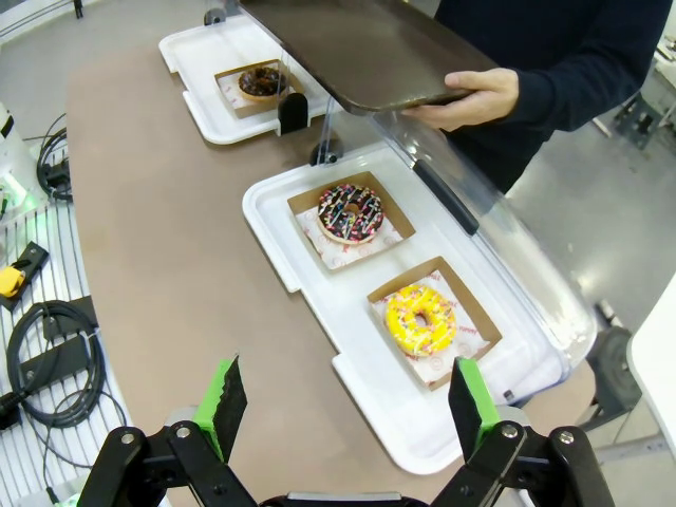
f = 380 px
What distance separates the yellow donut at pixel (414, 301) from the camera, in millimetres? 467mm
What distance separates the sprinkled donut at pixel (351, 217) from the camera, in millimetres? 525mm
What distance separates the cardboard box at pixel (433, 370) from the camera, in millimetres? 451mm
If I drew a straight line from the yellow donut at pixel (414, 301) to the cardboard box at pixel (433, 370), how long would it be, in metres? 0.089m
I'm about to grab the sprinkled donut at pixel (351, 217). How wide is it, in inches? 3.6in
